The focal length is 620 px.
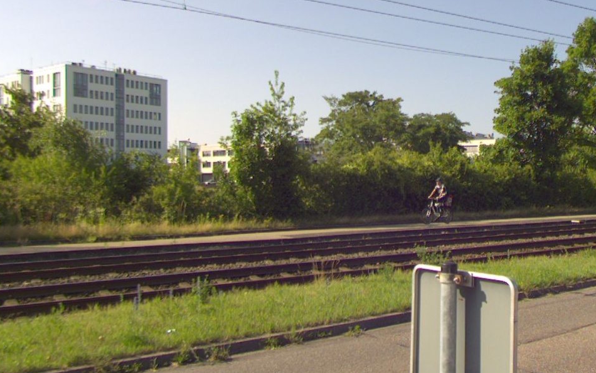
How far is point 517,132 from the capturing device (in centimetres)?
3242

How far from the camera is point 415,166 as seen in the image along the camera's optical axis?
29123 millimetres

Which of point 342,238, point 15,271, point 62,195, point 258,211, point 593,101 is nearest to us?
point 15,271

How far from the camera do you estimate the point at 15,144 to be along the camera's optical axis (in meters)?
37.5

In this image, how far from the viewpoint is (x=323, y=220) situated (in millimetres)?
25434

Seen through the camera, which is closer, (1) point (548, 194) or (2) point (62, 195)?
(2) point (62, 195)

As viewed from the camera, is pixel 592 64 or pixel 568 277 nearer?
pixel 568 277

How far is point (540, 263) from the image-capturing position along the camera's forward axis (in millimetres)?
11229

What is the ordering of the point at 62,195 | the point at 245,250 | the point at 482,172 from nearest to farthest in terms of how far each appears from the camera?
the point at 245,250 → the point at 62,195 → the point at 482,172

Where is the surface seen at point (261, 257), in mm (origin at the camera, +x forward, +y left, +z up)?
(14424, 808, -1551)

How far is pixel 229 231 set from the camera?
23.0m

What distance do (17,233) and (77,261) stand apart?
6.90 m

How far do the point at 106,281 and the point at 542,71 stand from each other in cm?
2759

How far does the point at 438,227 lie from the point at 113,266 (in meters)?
12.6

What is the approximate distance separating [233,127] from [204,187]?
2472mm

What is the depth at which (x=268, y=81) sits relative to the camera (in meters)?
24.6

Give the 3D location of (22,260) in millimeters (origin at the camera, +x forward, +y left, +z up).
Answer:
(14488, 6005, -1570)

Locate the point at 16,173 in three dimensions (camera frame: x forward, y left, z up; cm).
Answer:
(2411, 1021, 46)

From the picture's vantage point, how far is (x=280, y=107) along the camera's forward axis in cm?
2491

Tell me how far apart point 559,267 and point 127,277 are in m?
7.84

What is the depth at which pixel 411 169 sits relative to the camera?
94.7ft

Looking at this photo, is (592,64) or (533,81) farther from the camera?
(592,64)

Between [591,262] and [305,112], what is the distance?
16.0 metres
